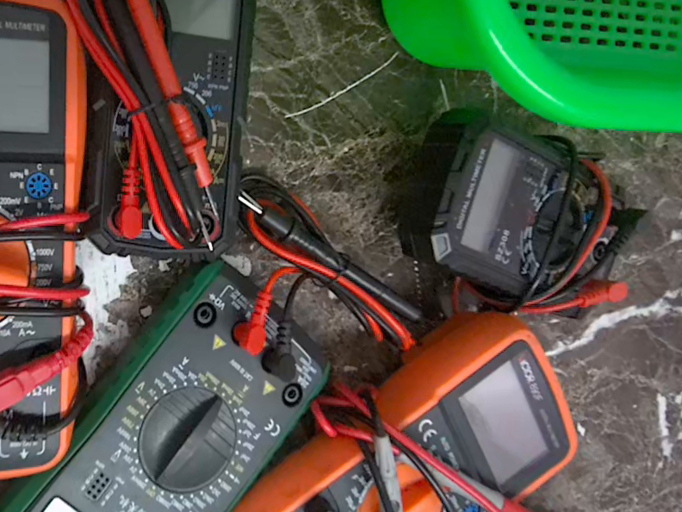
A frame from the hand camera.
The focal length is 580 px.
The image puts the spot at pixel 654,292 at a depth of 41.0 centimeters.
The image puts the spot at pixel 48,22 at a depth of 18.1 centimeters.
The image puts the spot at pixel 205,271 at a depth of 24.5 centimeters.
The image puts the spot at pixel 513,415 at a depth of 30.7 centimeters.
The image puts the spot at pixel 106,217 at a depth of 21.3 centimeters.
The image puts the spot at pixel 243,371 at a depth of 25.5 centimeters.
From the viewpoint of this photo, the spot at pixel 158,346 is 23.5 centimeters away.
